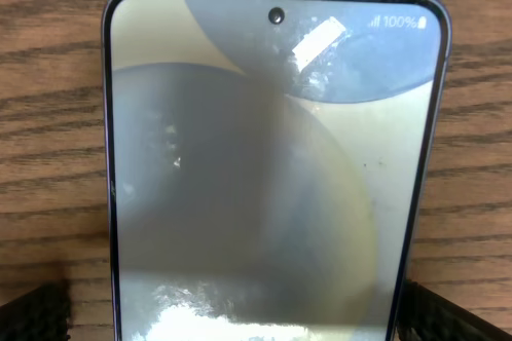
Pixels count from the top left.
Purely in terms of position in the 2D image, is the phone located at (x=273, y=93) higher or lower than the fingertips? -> Higher.
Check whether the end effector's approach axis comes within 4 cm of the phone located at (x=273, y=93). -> Nope.
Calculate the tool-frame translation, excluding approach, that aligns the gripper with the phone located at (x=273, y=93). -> Right 1.2 cm, up 5.8 cm.
